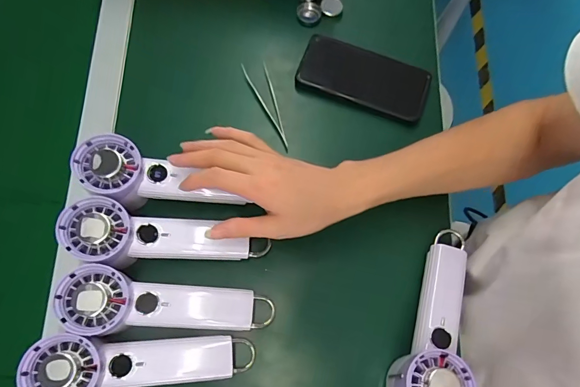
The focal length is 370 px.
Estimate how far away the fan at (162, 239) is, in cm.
37.2
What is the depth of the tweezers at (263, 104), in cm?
43.8
